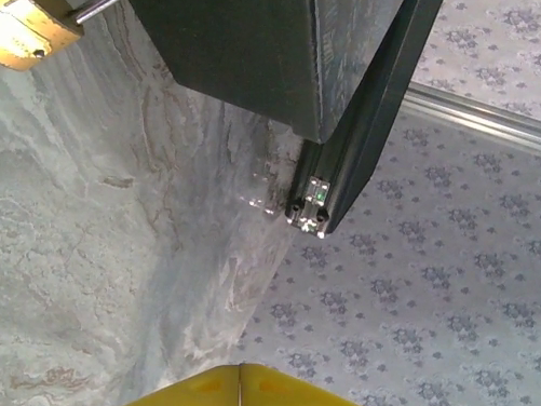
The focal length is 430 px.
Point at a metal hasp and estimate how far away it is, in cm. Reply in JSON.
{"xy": [343, 163], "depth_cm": 45.5}
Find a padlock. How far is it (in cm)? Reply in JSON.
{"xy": [7, 14], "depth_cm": 11.1}
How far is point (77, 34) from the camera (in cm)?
12.6
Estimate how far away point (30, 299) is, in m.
0.198
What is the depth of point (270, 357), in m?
0.705
